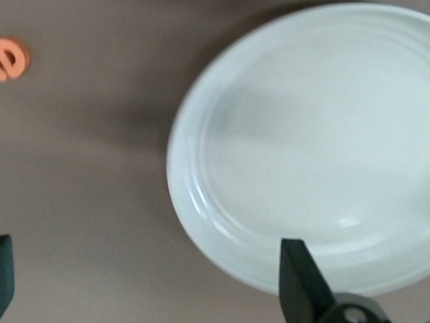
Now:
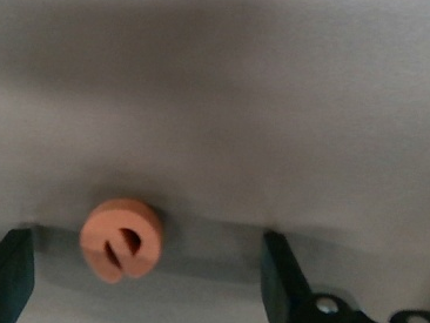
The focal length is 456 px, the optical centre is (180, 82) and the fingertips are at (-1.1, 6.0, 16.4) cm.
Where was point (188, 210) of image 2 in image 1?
[43, 45]
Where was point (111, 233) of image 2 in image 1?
[0, 52]
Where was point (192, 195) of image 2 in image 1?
[43, 36]
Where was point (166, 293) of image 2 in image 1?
[33, 92]
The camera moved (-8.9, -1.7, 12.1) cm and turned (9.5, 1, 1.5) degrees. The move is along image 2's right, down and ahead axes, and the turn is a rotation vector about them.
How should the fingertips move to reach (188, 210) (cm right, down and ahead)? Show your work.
In image 1: (43, 45)
Lens distortion: small
Corrected for the turn = (43, 45) rotated by (-9.5, -1, -1.5) degrees = (34, 125)
Disparity in x = 34 - 188 = -154 px
Pixels from centre = 34 - 180 = -146 px
Depth = (focal length · move right - pixels from centre · move ahead) / disparity = (456 · (-8.9) - (-146) · 12.1) / (-154) = (-4058.4 - (-1766.6)) / (-154) = -2291.8 / (-154) = 14.9 cm
Right of the camera = (x - centre x) · depth / focal length = (188 - 180) · 14.9 / 456 = 0.3 cm
Down from the camera = (y - centre y) · depth / focal length = (210 - 82) · 14.9 / 456 = 4.2 cm
From the fingertips = (right, down, depth) - fingertips = (0.3, 4.2, 14.9) - (-1.1, 6.0, 16.4) = (1.4, -1.8, -1.5) cm
Between the fingers? no
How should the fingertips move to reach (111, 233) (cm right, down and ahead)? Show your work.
In image 1: (0, 52)
Lens distortion: small
Corrected for the turn = (0, 52) rotated by (-9.5, -1, -1.5) degrees = (-10, 133)
Disparity in x = -10 - 111 = -121 px
Pixels from centre = -10 - 180 = -190 px
Depth = (focal length · move right - pixels from centre · move ahead) / disparity = (456 · (-8.9) - (-190) · 12.1) / (-121) = (-4058.4 - (-2299)) / (-121) = -1759.4 / (-121) = 14.5 cm
Right of the camera = (x - centre x) · depth / focal length = (111 - 180) · 14.5 / 456 = -2.2 cm
Down from the camera = (y - centre y) · depth / focal length = (233 - 82) · 14.5 / 456 = 4.8 cm
From the fingertips = (right, down, depth) - fingertips = (-2.2, 4.8, 14.5) - (-1.1, 6.0, 16.4) = (-1.1, -1.2, -1.9) cm
Between the fingers? maybe
